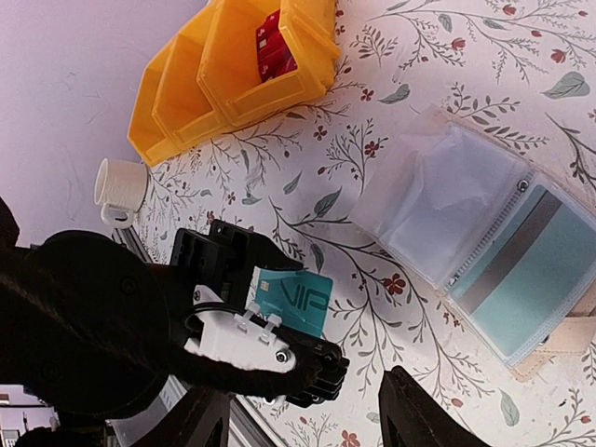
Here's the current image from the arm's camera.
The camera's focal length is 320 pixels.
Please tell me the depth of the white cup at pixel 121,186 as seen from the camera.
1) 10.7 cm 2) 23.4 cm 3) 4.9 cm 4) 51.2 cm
4)
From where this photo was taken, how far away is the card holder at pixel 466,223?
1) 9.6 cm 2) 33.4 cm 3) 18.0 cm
3)
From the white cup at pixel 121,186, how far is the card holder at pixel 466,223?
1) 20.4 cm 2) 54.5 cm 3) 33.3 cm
2)
